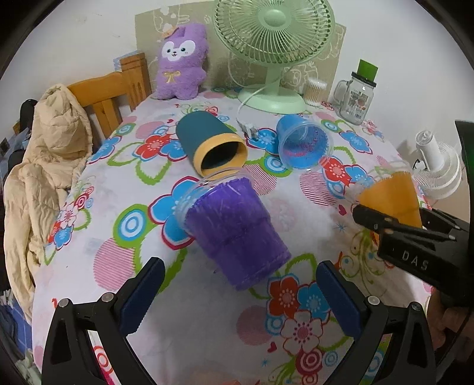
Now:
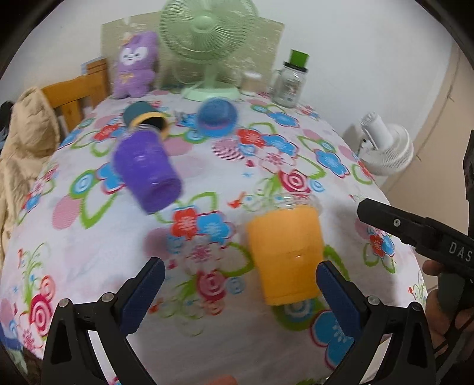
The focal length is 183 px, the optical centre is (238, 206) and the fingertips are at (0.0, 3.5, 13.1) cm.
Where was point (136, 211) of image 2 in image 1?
[220, 281]
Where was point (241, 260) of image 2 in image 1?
[339, 334]
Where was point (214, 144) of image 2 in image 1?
[301, 180]
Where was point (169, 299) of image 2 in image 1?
[269, 380]
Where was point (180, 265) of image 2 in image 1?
[280, 347]
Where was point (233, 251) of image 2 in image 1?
[332, 327]
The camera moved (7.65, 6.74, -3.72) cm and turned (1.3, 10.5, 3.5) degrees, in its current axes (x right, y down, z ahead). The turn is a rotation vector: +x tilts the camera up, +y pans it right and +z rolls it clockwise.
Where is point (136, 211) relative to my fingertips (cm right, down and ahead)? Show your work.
In image 1: (220, 281)
Lens distortion: large, but it mostly cancels out here
Without the rotation = (220, 281) rotated by (-1.3, -10.5, -3.5) degrees = (190, 291)
Disparity in y = 291 - 211 = 80 px
Pixels from centre = 291 - 206 = 85 px
Depth = (focal length * move down - pixels from centre * move ahead) / disparity = (183 * 6.74 - 85 * (-3.72)) / 80 = (1233.42 - (-316.2)) / 80 = 1549.62 / 80 = 19.4 cm
Right of the camera: about -12.3 cm
Down from the camera: about 0.5 cm
From the fingertips = (right, down, depth) - fingertips = (-12.3, 0.5, 19.4) - (0.0, 3.5, 13.1) = (-12.3, -3.0, 6.3) cm
Between the fingers? no
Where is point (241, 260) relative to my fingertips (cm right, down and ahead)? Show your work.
In image 1: (339, 334)
Lens distortion: too large to triangulate
Estimated depth: about 17.4 cm
Right of the camera: about 0.3 cm
Down from the camera: about 5.3 cm
From the fingertips = (right, down, depth) - fingertips = (0.3, 5.3, 17.4) - (0.0, 3.5, 13.1) = (0.3, 1.8, 4.3) cm
Between the fingers? no
